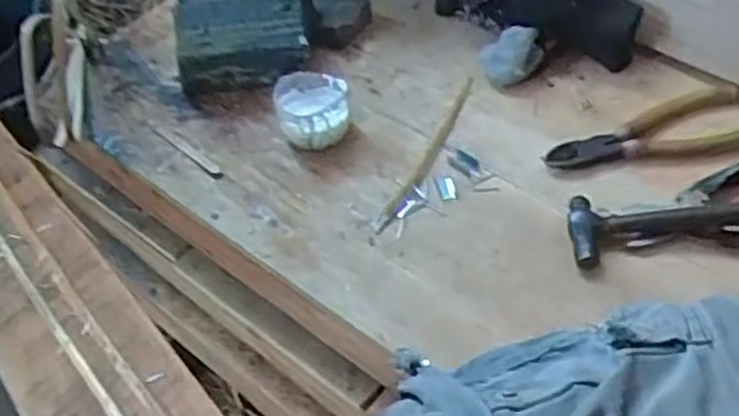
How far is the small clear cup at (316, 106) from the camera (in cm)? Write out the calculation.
Edge pixels: (310, 71), (310, 150)
Physical span ≈ 6.2 cm
Apparent span = 150 − 71 = 79 px
Focal length ≈ 770 px
Depth = focal length × physical span / apparent span = 770 × 6.2 / 79 = 60.4 cm
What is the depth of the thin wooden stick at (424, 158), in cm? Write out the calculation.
Edge pixels: (472, 82), (374, 232)
Physical span ≈ 13.9 cm
Apparent span = √((472 − 374)² + (232 − 82)²) = 179 px
Depth = focal length × physical span / apparent span = 770 × 13.9 / 179 = 59.8 cm
